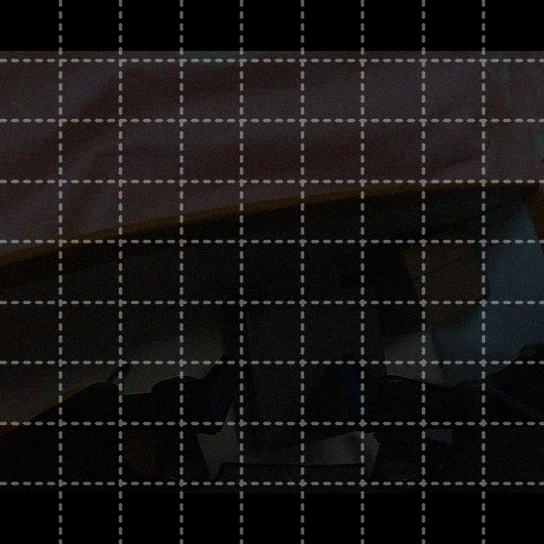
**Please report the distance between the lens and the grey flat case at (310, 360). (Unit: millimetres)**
149 mm.

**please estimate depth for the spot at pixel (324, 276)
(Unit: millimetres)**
Around 203 mm.

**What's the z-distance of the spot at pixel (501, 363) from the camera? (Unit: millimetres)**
I'd say 186 mm.

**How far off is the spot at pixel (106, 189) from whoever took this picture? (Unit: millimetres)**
It's roughly 169 mm from the lens.

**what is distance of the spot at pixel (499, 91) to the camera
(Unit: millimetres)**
Its depth is about 355 mm.

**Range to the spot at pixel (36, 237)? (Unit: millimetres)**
About 148 mm.

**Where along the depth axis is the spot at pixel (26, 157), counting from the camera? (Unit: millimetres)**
The spot at pixel (26, 157) sits about 147 mm away.

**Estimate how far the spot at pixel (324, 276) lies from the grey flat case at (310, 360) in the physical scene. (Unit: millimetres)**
Around 65 mm, point to point.

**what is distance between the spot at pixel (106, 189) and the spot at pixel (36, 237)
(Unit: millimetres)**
It's about 43 mm.

